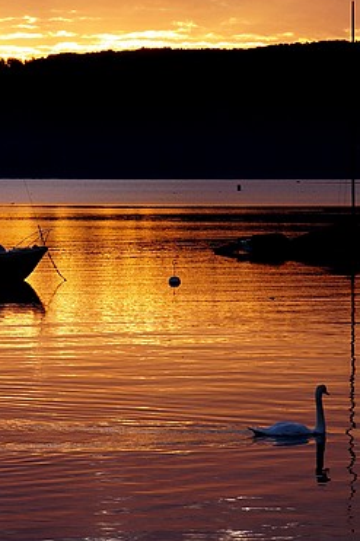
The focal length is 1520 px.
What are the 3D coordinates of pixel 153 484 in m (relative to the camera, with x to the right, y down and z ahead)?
(-0.48, 3.84, 27.41)

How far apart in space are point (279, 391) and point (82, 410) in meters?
6.36

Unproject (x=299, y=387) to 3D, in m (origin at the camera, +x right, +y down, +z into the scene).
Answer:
(3.25, 3.18, 41.77)

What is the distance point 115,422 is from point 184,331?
2423 cm

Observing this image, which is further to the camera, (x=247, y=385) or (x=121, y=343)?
(x=121, y=343)

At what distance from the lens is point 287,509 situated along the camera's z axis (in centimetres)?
2554

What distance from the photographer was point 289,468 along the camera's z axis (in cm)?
2948

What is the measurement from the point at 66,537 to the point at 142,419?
12368 mm

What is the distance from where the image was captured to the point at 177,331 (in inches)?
2322

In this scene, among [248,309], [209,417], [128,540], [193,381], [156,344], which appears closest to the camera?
[128,540]

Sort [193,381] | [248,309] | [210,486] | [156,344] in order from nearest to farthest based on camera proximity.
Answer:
[210,486]
[193,381]
[156,344]
[248,309]

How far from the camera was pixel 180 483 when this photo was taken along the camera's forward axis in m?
27.6

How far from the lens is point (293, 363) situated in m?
47.5

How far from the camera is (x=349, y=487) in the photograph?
90.1ft

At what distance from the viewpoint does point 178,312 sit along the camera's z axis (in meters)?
68.1

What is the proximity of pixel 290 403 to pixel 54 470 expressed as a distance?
11.1 m

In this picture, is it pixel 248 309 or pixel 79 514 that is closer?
pixel 79 514

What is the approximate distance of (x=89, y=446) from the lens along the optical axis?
3143 cm

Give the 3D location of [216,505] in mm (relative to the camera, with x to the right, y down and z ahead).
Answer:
(606, 3939, 25710)

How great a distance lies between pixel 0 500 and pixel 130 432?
7884 mm

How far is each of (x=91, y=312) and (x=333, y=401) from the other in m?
31.5

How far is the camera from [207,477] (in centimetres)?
2821

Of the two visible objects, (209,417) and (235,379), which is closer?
(209,417)
